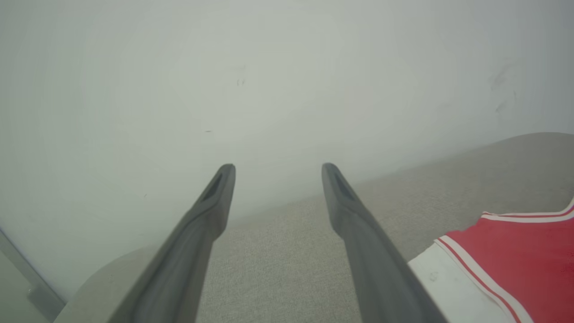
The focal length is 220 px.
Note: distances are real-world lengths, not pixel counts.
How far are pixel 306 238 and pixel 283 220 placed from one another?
74mm

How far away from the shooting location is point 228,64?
0.496m

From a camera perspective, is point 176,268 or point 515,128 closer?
point 176,268

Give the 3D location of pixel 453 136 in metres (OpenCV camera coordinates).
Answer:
(0.506, -0.056, 0.654)

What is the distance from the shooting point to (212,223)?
8.3 centimetres

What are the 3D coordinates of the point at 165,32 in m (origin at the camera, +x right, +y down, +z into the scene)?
(-0.258, -0.258, 0.456)

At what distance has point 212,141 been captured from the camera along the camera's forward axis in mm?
544

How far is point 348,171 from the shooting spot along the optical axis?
629mm

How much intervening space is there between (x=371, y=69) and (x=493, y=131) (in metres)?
0.479

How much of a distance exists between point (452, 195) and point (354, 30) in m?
0.413

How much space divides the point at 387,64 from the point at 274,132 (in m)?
0.336

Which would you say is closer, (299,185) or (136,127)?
(136,127)

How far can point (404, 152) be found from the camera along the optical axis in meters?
0.643

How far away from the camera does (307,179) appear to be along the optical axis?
0.618m

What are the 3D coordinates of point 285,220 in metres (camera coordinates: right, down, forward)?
(-0.002, 0.122, 0.407)

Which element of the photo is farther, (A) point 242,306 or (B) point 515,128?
(B) point 515,128

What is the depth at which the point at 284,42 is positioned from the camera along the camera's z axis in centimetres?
50.1

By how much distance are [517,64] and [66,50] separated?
1163 mm

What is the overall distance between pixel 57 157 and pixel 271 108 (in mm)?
521

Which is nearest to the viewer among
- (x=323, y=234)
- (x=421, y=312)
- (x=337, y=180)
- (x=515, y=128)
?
(x=421, y=312)

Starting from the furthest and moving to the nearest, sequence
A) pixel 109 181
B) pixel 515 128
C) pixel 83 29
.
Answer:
pixel 515 128 > pixel 109 181 > pixel 83 29

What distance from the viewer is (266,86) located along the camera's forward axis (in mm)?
523

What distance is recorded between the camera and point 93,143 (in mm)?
498
